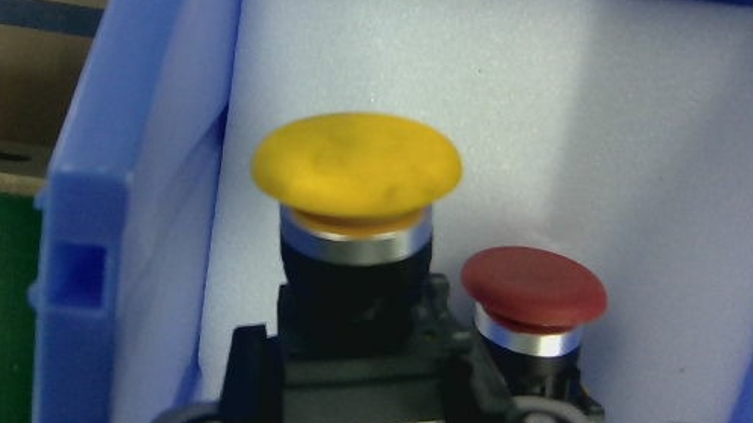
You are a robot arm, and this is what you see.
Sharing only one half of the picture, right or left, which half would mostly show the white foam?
right

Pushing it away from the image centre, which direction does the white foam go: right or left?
right

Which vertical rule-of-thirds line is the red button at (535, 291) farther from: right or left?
left

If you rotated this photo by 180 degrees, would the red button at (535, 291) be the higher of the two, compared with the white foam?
yes

